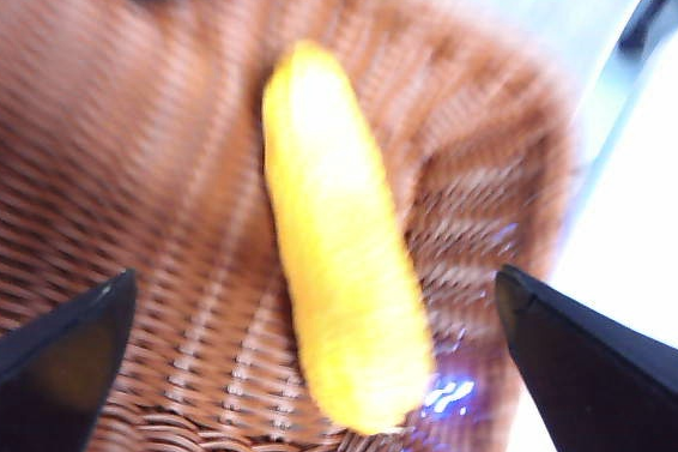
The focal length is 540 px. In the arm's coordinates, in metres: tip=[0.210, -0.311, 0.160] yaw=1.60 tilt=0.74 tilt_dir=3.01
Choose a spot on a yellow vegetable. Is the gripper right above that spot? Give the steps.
Yellow vegetable: at (351, 379)
Spot straight below the gripper: (278, 333)
Error right in the image ≈ 0.026 m
Error up in the image ≈ -0.020 m
Image right, in the arm's axes = (cos(yaw), sin(yaw)) = (cos(1.60), sin(1.60)) = (-0.029, 1.000)
Image up, in the arm's axes = (-sin(yaw), cos(yaw)) = (-1.000, -0.029)
Move = error right * image right + error up * image up = 0.026 * (-0.029, 1.000) + (-0.020) * (-1.000, -0.029) = (0.019, 0.027) m
Target = tip + move = (0.210, -0.311) + (0.019, 0.027) = (0.229, -0.284) m
Length of the move = sqrt(0.019^2 + 0.027^2) = 0.033 m
Lined up (within 0.02 m)? 0.033 >= 0.02, so no
